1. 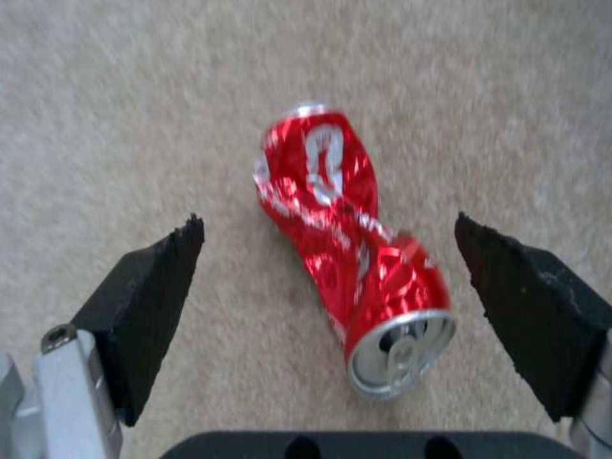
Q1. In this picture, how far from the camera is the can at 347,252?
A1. It's about 0.168 m away.

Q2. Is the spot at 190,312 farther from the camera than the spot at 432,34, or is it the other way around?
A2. The spot at 432,34, I'd say.

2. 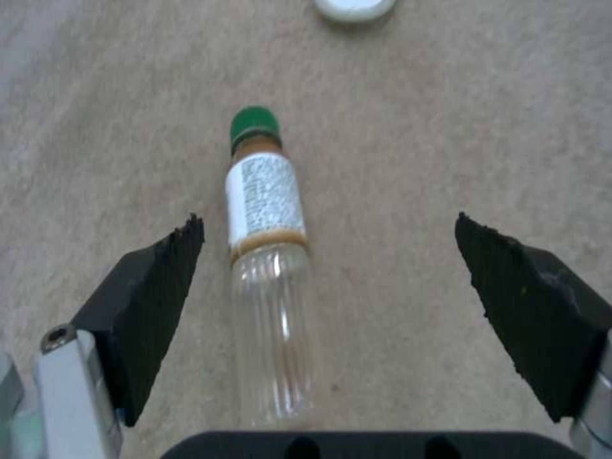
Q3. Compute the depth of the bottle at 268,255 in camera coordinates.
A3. It's about 0.194 m away.

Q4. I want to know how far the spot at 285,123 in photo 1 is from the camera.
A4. Depth: 0.169 m.

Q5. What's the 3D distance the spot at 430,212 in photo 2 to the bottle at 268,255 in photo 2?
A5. Estimated: 0.125 m.

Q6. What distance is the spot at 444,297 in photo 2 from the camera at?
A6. About 0.212 m from the camera.

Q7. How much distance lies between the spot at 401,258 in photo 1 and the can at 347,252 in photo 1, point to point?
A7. I'd say 0.033 m.

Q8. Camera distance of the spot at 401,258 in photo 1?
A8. The camera is 0.143 m from the spot at 401,258 in photo 1.

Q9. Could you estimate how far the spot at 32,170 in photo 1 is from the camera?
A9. The depth is 0.199 m.

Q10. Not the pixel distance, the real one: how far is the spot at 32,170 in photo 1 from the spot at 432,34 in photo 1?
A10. Just about 0.322 m.

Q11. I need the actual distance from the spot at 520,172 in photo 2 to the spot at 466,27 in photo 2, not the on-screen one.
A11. The distance is about 0.123 m.

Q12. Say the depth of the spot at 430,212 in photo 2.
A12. Roughly 0.233 m.

